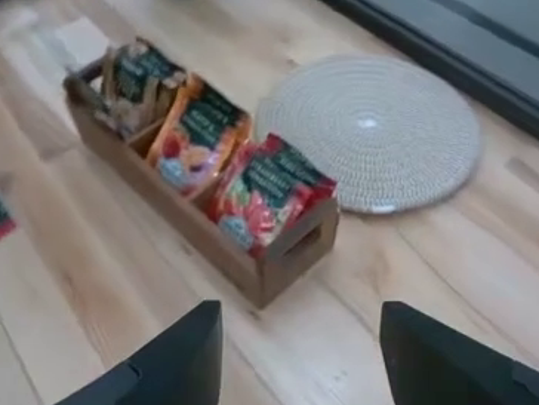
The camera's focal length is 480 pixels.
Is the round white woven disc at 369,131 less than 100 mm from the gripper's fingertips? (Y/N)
N

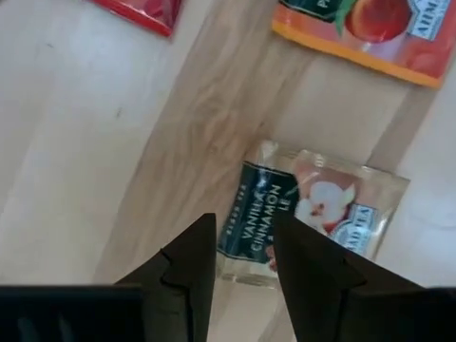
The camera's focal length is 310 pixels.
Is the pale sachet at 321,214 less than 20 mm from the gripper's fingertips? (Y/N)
N

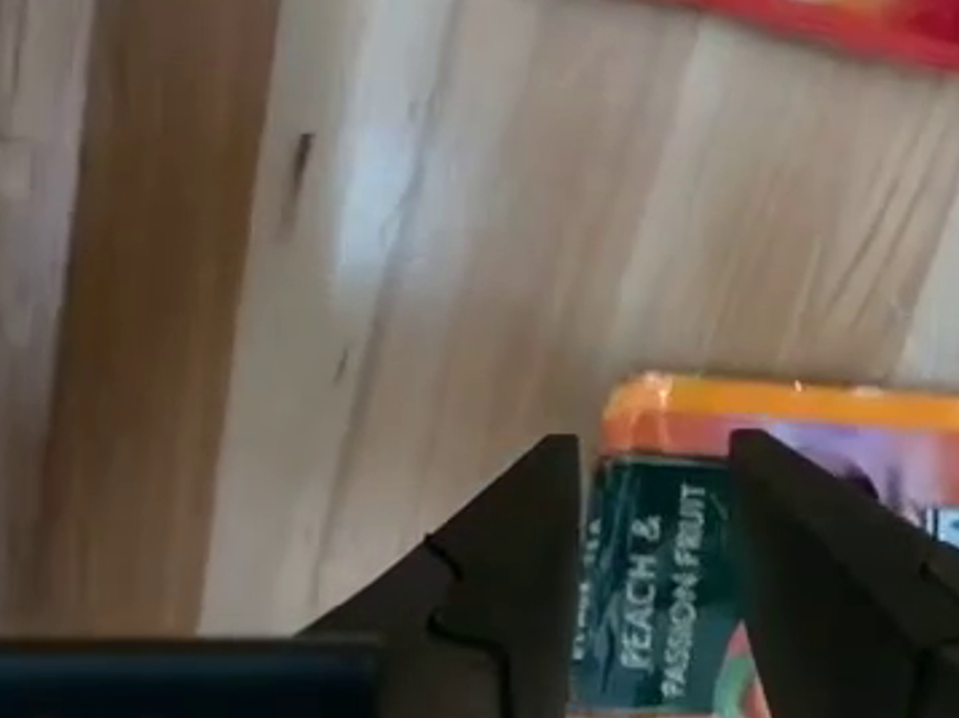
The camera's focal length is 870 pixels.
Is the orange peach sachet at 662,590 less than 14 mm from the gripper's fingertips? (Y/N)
N

